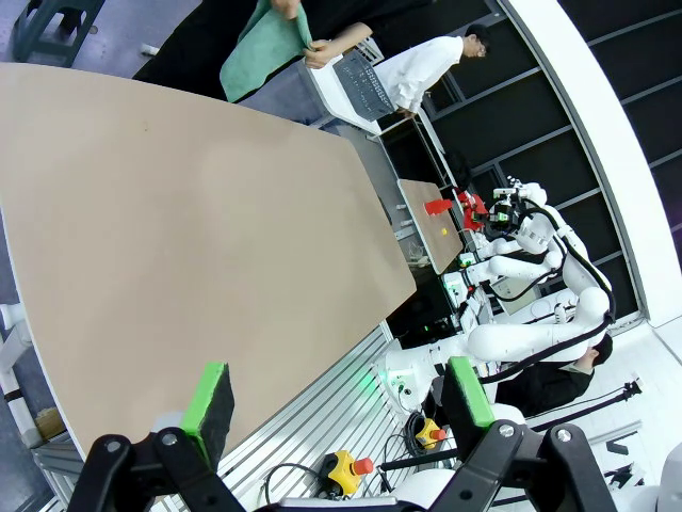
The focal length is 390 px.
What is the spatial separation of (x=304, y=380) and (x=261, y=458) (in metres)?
0.188

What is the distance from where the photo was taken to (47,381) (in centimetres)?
29.7

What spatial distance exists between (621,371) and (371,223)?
3.392m

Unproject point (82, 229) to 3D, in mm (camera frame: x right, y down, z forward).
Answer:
(-308, -38, 391)

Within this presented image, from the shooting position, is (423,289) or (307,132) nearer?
(307,132)

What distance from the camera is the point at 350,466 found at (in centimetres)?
76.6

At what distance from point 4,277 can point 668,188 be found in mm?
5375

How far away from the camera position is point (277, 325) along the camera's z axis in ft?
2.105

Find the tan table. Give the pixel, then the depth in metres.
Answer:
(161, 213), 0.510 metres

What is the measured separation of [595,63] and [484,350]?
13.386ft

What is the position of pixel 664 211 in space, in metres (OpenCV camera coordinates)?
(3.617, -0.562, 3.211)

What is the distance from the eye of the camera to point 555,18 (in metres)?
3.296

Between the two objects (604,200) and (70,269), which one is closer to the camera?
(70,269)

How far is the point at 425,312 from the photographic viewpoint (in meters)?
2.399

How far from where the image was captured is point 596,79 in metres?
3.279

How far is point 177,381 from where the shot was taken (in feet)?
1.426

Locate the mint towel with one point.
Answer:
[261,48]

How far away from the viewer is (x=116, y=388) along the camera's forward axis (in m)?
0.361

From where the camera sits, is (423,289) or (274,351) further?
(423,289)
